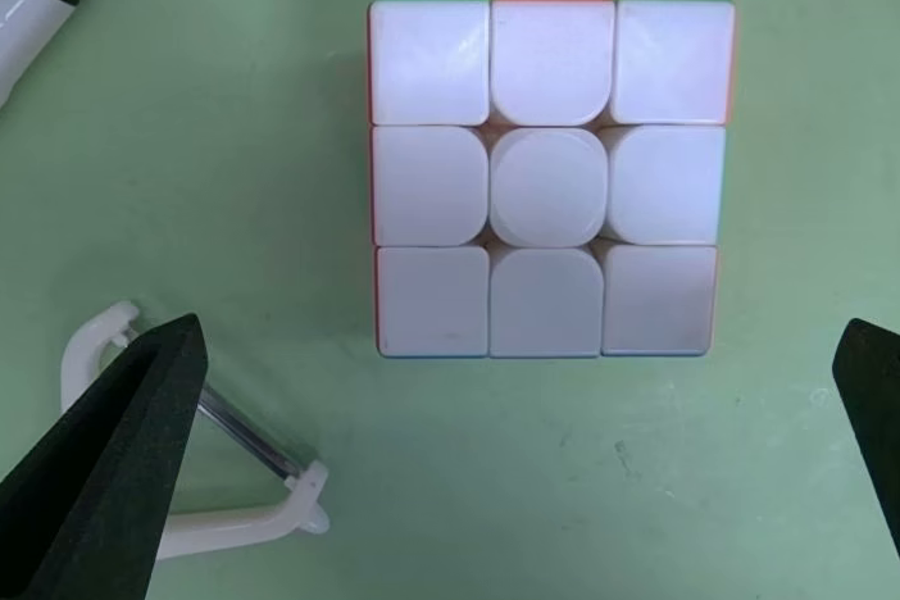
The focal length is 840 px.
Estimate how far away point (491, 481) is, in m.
0.203
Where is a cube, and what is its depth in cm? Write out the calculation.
Location: (546, 172)
Endpoints: (549, 128), (549, 248)
Size in pixels = 248 - 128 = 120 px
Physical size ~ 1.9 cm
Distance = focal length * physical size / size in pixels = 840 * 1.9 / 120 = 13.3 cm
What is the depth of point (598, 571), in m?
0.210
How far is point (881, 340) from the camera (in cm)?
11.0
